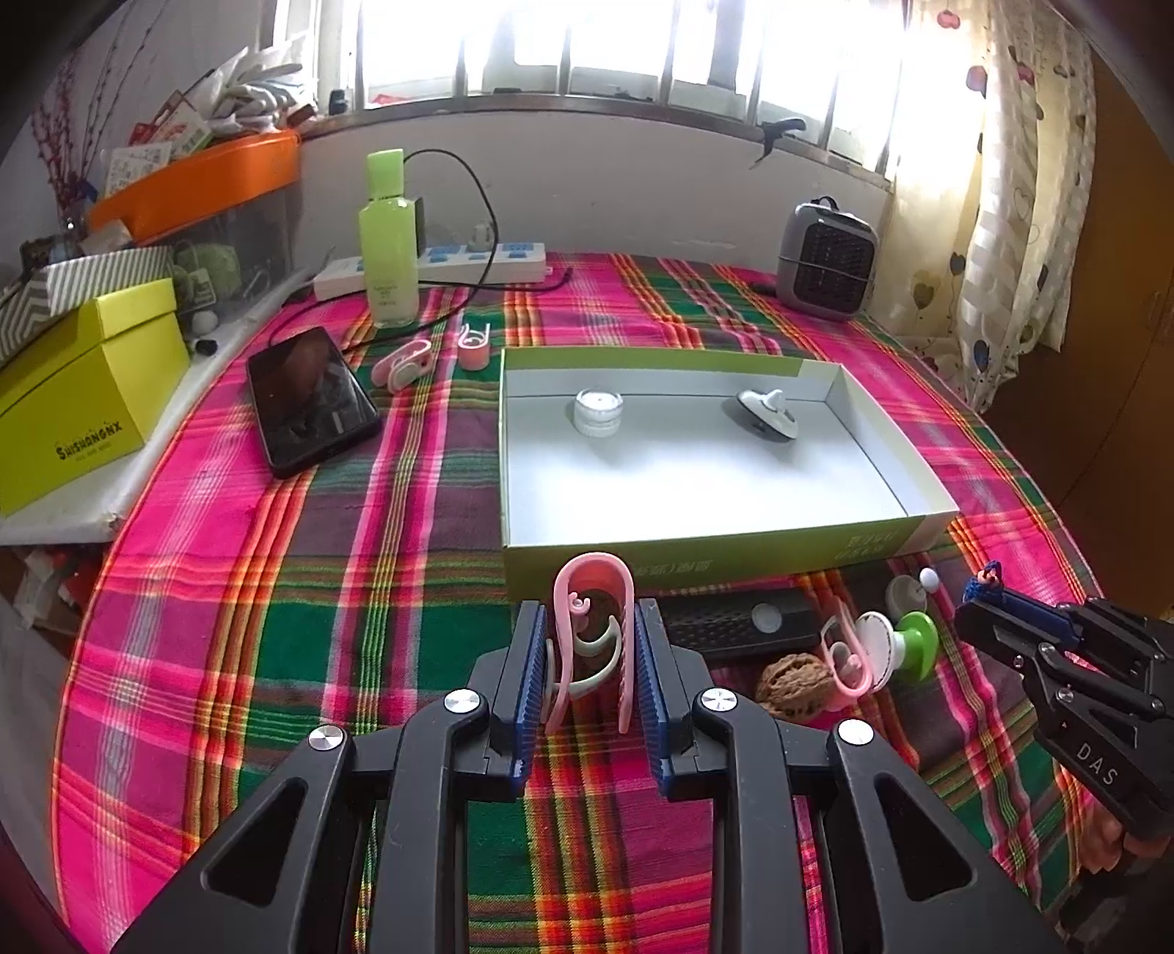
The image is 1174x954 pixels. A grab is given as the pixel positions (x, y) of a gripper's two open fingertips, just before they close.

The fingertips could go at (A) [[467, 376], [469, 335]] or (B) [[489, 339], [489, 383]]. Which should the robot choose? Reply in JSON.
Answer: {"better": "A", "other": "slips"}

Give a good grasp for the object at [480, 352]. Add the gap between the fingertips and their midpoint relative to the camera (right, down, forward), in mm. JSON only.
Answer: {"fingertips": [[446, 354], [506, 352]], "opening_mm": 43, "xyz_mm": [-80, -104, 306]}

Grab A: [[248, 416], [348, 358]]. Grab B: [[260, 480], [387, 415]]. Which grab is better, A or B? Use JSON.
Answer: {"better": "A", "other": "off_balance"}

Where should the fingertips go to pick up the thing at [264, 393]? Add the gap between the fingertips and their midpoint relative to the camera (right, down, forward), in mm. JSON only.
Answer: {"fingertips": [[247, 422], [359, 371]], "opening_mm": 90, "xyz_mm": [-197, -72, 264]}

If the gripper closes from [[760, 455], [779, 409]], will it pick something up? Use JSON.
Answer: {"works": true}

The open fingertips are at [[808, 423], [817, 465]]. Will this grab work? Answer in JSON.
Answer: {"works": false, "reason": "misses"}

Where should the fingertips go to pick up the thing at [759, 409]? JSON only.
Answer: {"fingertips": [[728, 439], [800, 419]]}

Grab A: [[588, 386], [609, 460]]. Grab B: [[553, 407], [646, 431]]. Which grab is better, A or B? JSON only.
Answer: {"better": "B", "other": "blocked"}

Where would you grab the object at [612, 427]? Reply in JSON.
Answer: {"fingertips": [[555, 418], [637, 427]]}

